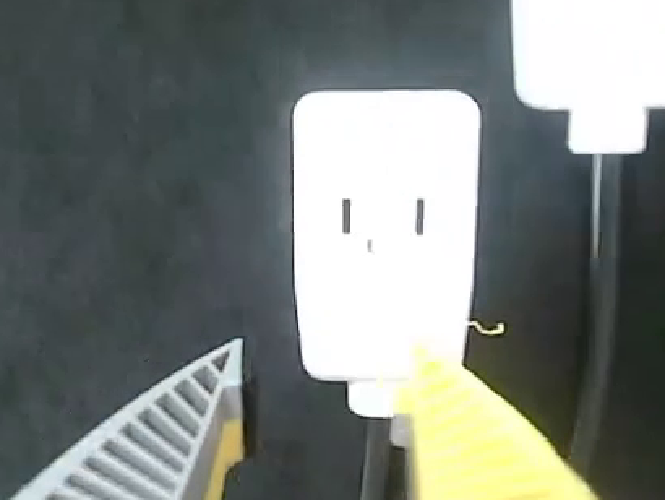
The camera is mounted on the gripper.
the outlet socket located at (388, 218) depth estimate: 5 inches
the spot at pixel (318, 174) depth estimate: 5 inches
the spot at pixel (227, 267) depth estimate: 6 inches
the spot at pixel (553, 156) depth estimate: 5 inches
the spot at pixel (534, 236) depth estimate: 6 inches
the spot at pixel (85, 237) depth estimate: 6 inches
